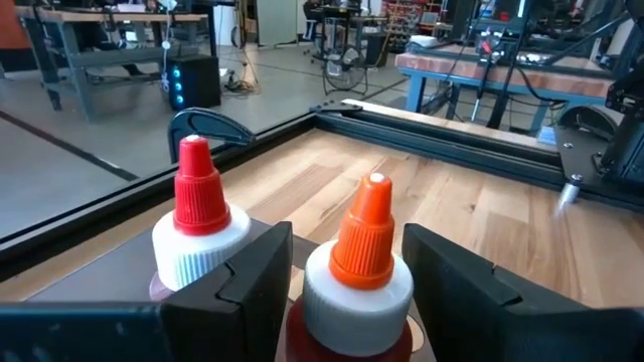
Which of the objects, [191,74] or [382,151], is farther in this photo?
[191,74]

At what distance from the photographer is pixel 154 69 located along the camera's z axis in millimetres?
3280

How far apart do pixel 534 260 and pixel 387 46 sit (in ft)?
18.32

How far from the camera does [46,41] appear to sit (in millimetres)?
2614

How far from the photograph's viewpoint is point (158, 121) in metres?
2.84

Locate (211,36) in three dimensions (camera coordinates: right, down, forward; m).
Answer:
(-1.203, -1.577, 3.475)

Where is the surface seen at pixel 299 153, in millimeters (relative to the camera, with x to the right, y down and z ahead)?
(-29, -36, 389)

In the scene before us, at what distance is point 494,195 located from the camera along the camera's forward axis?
0.33m

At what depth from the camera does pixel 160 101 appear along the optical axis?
3.38 m

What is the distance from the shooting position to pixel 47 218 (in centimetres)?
22.0

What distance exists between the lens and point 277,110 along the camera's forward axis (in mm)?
3194

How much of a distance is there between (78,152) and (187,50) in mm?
1527

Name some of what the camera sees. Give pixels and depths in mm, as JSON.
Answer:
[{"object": "red-capped bottle", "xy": [199, 226], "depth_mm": 93}, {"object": "white collar", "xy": [321, 287], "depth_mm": 82}, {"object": "orange-capped food coloring bottle", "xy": [364, 263], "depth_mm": 78}]

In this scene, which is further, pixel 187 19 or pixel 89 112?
pixel 187 19

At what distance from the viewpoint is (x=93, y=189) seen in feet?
5.96

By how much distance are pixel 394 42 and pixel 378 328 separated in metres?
5.94

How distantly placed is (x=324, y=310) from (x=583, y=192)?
361 mm

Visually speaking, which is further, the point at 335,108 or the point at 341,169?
the point at 335,108
